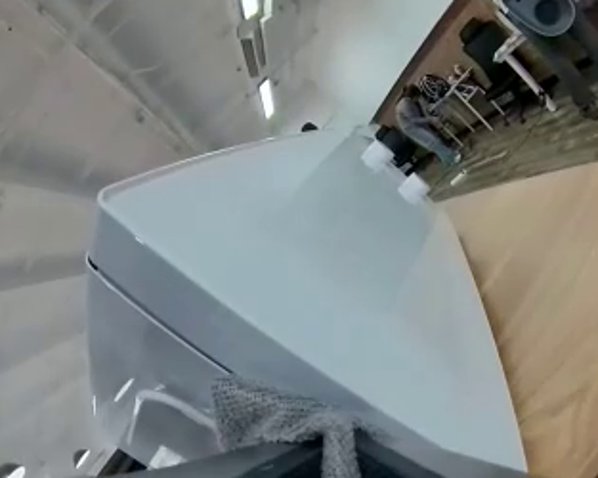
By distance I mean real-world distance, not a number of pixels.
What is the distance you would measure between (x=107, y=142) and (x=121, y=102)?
0.539 meters

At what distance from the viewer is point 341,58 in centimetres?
451.2

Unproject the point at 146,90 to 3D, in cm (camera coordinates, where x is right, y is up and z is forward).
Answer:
(-173.1, 168.5, 307.0)

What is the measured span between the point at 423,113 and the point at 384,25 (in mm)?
1275

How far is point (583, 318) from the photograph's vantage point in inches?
5.98

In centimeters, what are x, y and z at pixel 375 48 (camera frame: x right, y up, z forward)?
(100.1, 279.3, 383.8)

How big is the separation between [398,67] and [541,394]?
4.689 meters

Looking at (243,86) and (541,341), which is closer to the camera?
(541,341)

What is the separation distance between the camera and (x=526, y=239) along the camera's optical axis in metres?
0.283

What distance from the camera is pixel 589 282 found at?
16.7cm

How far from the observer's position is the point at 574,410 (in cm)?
11.2

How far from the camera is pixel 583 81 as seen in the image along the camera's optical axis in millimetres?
1384

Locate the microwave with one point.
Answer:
(291, 295)

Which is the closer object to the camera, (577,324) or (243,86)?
(577,324)

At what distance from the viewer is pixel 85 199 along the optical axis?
359.3cm

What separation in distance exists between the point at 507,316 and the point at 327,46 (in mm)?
5341

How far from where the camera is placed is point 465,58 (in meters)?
2.902
